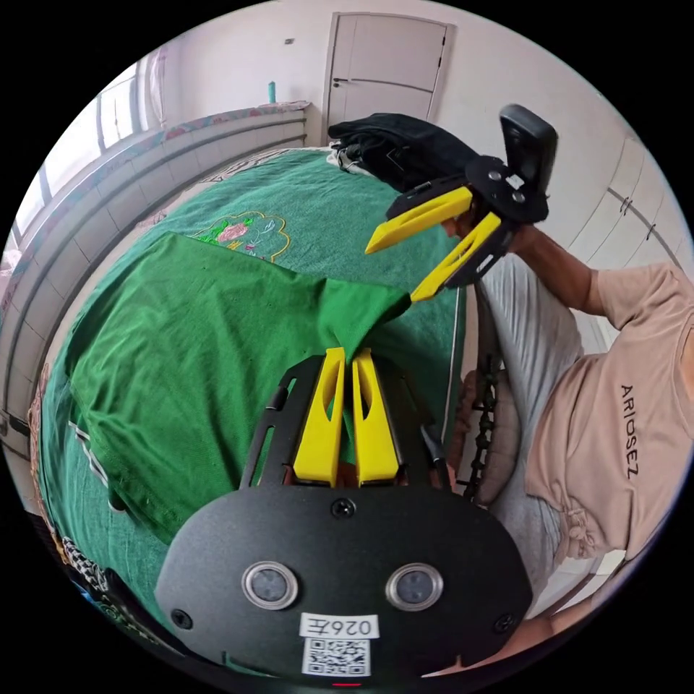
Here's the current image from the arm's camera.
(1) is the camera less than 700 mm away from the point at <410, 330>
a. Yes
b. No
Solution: a
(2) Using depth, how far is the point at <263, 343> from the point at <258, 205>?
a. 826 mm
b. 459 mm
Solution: b
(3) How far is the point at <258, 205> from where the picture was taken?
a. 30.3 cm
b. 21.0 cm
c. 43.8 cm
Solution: c
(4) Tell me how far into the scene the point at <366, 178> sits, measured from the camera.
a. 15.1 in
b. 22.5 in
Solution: b
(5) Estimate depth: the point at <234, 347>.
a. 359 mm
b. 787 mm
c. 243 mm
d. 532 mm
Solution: c
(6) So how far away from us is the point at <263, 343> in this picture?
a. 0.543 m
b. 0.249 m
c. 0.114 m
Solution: b
